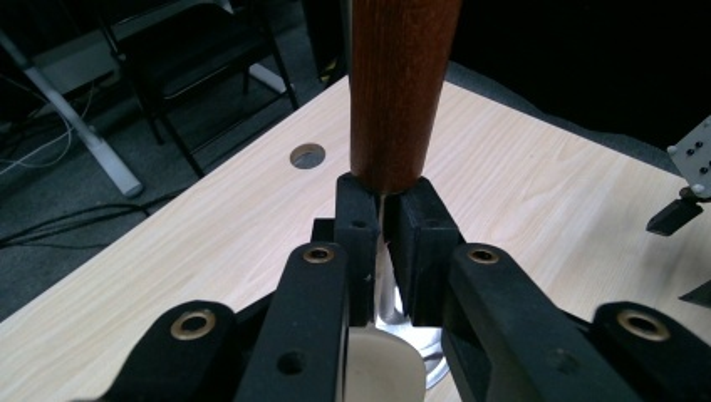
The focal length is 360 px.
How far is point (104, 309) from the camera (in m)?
0.384
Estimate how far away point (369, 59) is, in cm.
7.1
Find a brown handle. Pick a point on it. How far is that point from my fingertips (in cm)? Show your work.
Where the fingertips would meet: pixel (388, 221), depth ≈ 11.2 cm
Brown handle: pixel (403, 29), depth ≈ 6.5 cm
Ahead = object depth − fingertip depth = 6.5 − 11.2 = -4.7 cm
Right of the fingertips ≈ -0.2 cm
Down from the fingertips ≈ -3.7 cm
Distance = √(ahead² + right² + down²) = √((-4.7)² + (-0.2)² + (-3.7)²) = 6.0 cm
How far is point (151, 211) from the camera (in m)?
1.303
